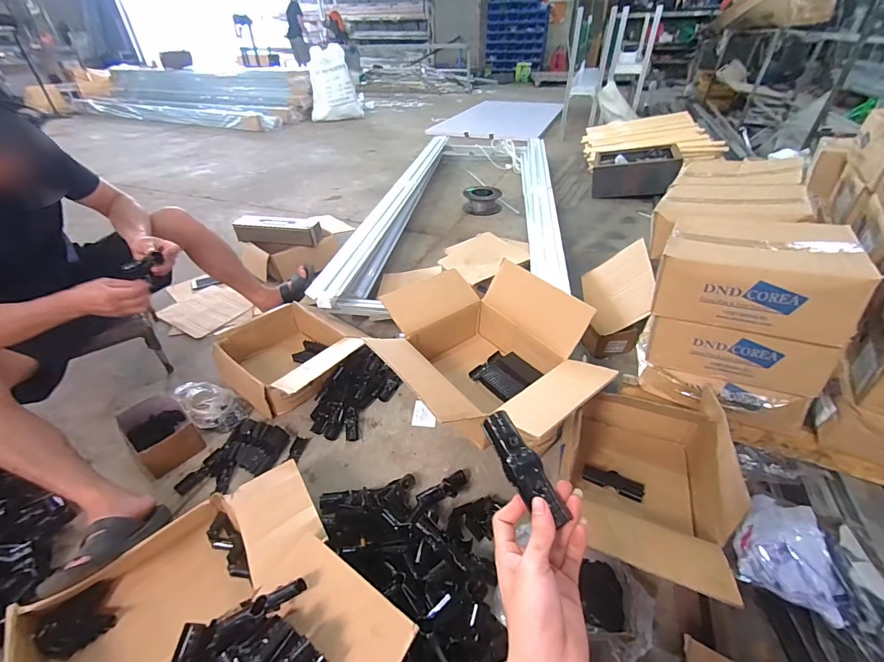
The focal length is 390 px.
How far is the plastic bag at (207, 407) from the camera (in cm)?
116.6
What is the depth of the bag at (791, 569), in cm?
75.5
